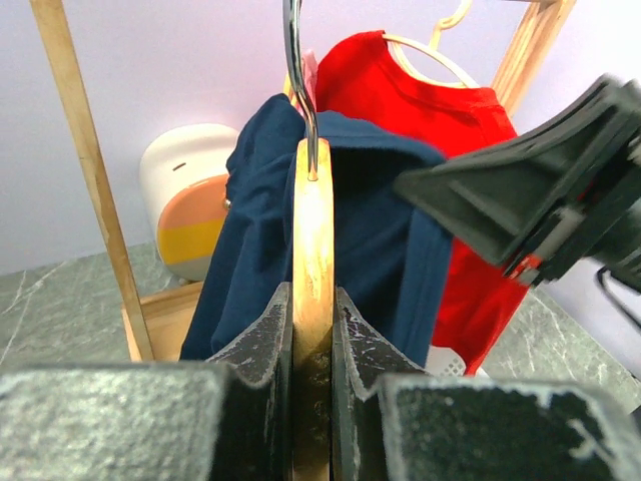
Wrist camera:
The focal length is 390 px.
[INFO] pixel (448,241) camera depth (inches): 9.2
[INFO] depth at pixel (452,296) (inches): 18.5
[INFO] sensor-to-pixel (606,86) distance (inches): 7.1
